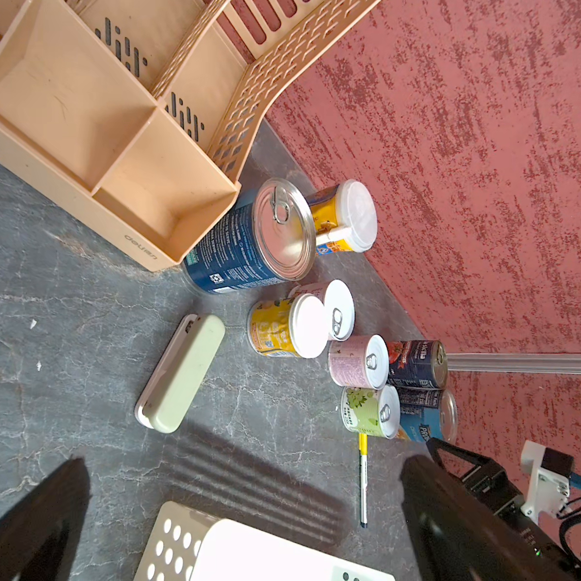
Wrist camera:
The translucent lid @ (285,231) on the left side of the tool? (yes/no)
no
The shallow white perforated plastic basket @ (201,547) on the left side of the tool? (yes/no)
yes
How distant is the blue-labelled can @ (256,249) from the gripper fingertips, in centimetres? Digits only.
18.5
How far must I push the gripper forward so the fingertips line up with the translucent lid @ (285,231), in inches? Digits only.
8.7
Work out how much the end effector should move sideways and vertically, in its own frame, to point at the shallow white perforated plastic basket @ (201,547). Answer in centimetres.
3.0 to the left and 16.1 down
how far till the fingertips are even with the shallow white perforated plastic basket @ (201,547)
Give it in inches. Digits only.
2.4
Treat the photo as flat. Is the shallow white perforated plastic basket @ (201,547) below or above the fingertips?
below
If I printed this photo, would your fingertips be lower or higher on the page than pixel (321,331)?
lower
